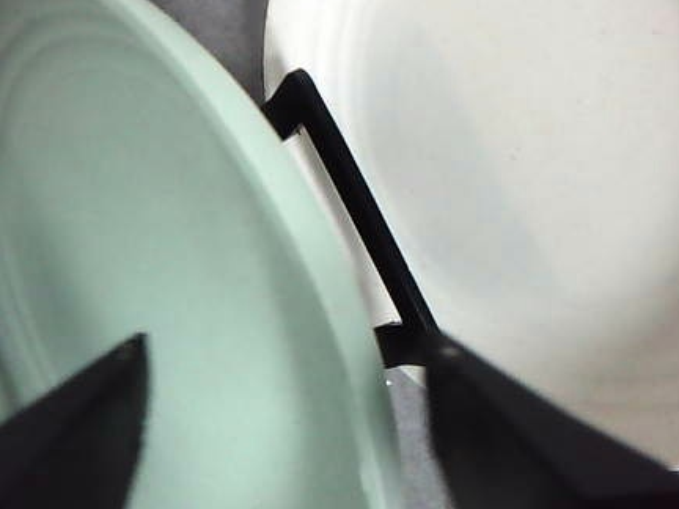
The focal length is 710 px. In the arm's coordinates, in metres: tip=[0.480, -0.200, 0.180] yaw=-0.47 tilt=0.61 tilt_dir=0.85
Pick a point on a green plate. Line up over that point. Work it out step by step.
Green plate: pixel (95, 187)
Where the gripper would land: (266, 359)
Offset right in the picture ≈ -0.043 m
Offset up in the picture ≈ 0.048 m
Picture right, in the arm's axes = (cos(yaw), sin(yaw)) = (cos(-0.47), sin(-0.47)) = (0.892, -0.453)
Picture up, in the arm's axes = (-sin(yaw), cos(yaw)) = (0.453, 0.892)
Move = offset right * picture right + offset up * picture up = -0.043 * (0.892, -0.453) + 0.048 * (0.453, 0.892) = (-0.017, 0.062) m
New position = tip + move = (0.480, -0.200) + (-0.017, 0.062) = (0.463, -0.138) m
Distance to move = sqrt((-0.017)^2 + 0.062^2) = 0.064 m
Lined up before moving (within 0.02 m)? 0.064 >= 0.02, so no
